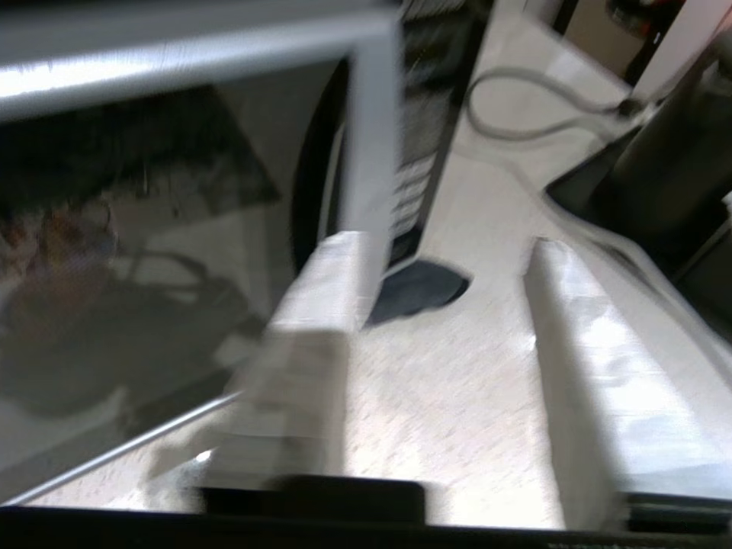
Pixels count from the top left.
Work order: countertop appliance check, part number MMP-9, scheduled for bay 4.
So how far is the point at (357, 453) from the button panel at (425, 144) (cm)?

22.6 cm

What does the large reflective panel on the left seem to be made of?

It seems to be made of dark glass or a similarly glossy, see-through material.

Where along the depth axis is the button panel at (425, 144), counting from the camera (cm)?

30.8 cm

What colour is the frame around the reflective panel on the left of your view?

The frame is silvery grey.

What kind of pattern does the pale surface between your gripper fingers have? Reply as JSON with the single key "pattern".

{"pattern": "speckled"}

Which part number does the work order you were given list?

The work order lists part number MMP-9.

